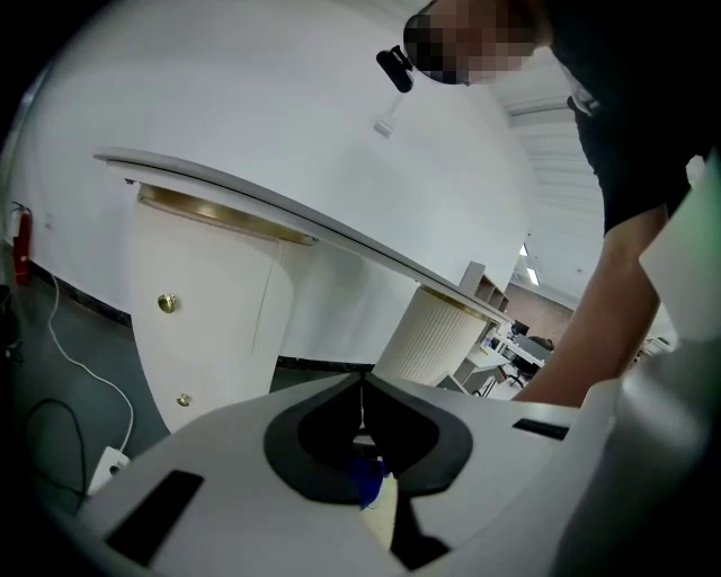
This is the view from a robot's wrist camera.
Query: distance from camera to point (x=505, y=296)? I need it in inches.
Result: Around 56.4 inches.
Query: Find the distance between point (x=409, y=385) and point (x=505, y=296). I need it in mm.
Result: Around 1986 millimeters.
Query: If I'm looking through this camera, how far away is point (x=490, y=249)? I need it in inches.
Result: Around 48.9 inches.
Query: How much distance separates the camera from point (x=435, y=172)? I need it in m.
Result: Around 0.800 meters.
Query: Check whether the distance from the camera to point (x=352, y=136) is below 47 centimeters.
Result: No.
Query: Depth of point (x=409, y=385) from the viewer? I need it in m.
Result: Around 0.090 meters.
